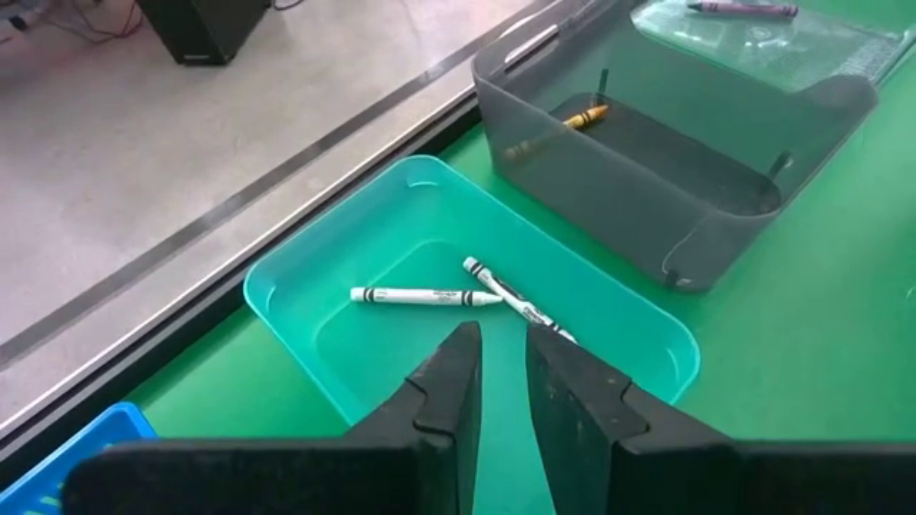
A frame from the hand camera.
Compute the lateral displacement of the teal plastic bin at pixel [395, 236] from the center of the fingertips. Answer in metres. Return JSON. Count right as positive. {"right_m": -0.053}
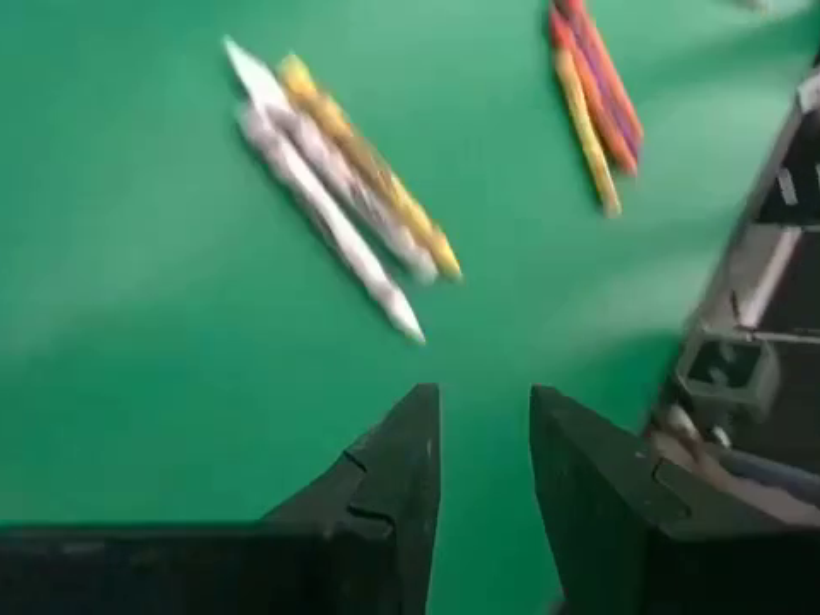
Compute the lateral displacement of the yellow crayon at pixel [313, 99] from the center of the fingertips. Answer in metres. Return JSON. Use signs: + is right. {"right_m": -0.048}
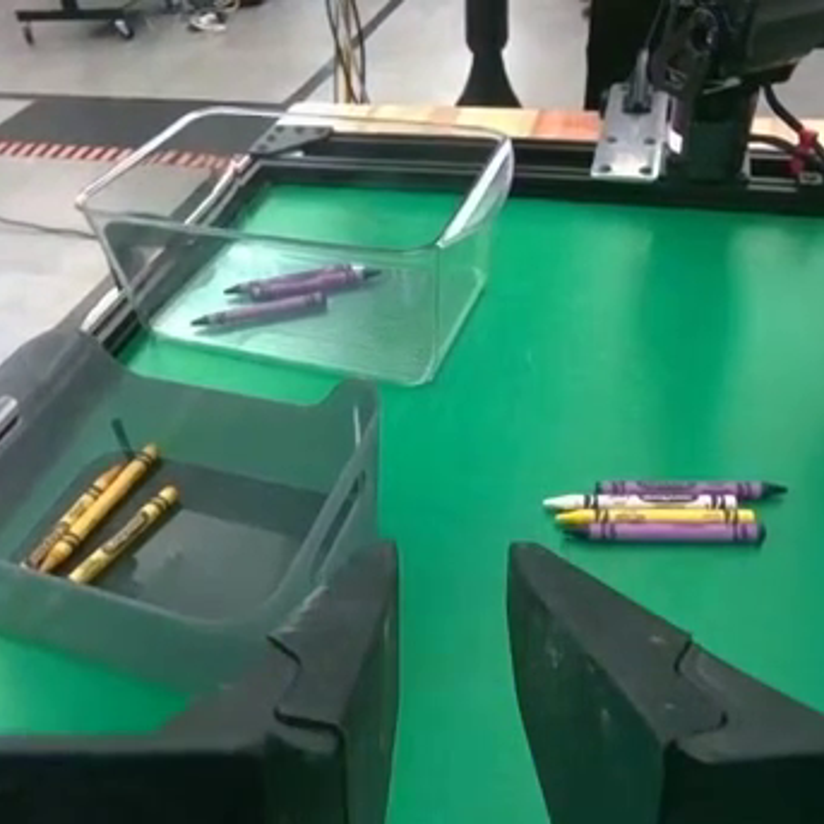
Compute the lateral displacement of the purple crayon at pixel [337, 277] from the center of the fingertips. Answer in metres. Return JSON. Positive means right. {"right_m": -0.037}
